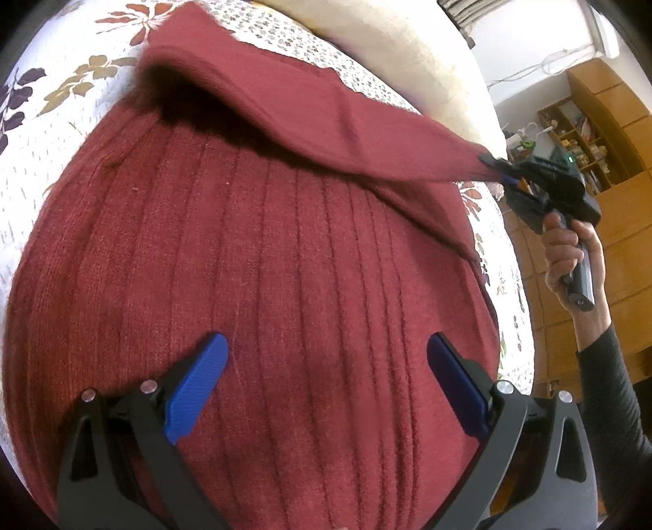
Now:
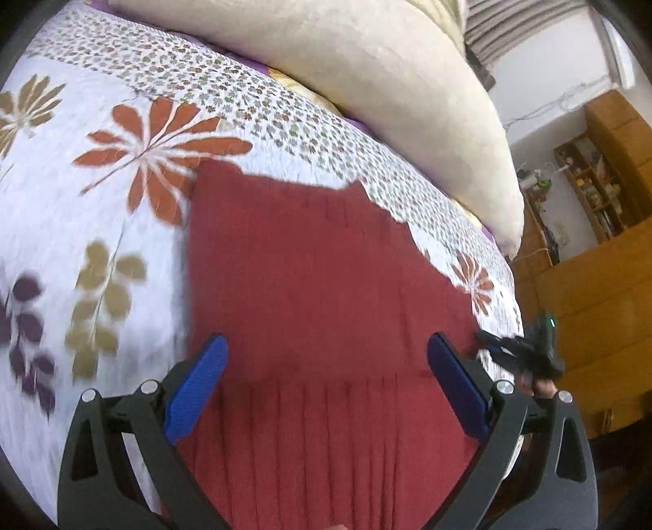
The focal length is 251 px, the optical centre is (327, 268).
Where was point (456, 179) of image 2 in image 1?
[431, 98]
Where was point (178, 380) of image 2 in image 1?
on the gripper
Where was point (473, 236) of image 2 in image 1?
hidden
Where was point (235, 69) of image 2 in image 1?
out of view
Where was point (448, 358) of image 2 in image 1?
on the gripper
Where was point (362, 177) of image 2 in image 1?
[335, 69]
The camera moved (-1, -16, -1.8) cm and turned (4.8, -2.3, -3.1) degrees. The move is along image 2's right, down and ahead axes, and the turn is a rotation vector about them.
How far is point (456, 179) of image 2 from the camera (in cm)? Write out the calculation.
Same point in image 1: (431, 98)
Lens distortion: too large to triangulate
Estimated depth ≈ 54.1 cm
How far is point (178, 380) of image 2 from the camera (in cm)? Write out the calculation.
Same point in image 1: it moves with the camera, so can't triangulate
Estimated depth ≈ 7.0 cm
